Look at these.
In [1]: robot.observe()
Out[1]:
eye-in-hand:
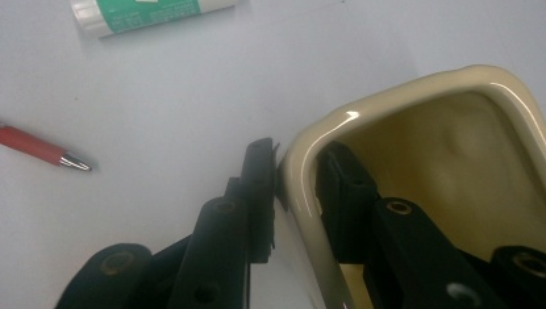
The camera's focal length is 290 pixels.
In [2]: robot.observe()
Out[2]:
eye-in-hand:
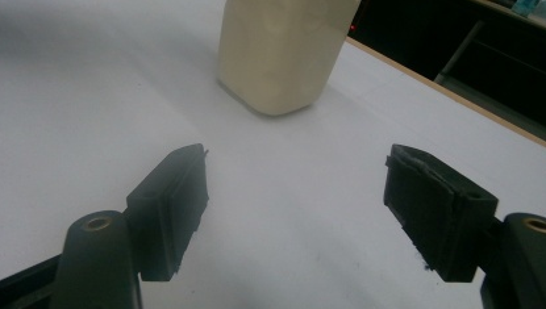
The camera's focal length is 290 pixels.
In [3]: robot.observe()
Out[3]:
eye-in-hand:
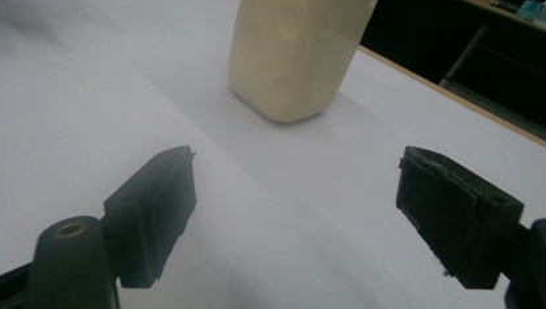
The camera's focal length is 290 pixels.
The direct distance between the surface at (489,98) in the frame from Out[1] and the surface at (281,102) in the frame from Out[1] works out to 13 centimetres.
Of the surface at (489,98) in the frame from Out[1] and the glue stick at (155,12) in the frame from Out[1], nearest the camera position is the surface at (489,98) in the frame from Out[1].
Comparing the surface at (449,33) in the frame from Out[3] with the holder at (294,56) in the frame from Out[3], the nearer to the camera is the holder at (294,56) in the frame from Out[3].
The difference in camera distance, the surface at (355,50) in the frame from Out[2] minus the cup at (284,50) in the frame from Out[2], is 24 centimetres.
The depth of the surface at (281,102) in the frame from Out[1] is 19 centimetres.
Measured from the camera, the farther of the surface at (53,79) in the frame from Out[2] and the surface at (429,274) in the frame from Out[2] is the surface at (53,79) in the frame from Out[2].
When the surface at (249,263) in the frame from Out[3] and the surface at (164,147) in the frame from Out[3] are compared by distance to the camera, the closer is the surface at (249,263) in the frame from Out[3].
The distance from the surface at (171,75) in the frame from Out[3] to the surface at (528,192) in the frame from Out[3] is 34 centimetres.
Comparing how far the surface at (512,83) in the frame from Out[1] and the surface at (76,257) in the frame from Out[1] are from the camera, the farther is the surface at (76,257) in the frame from Out[1].
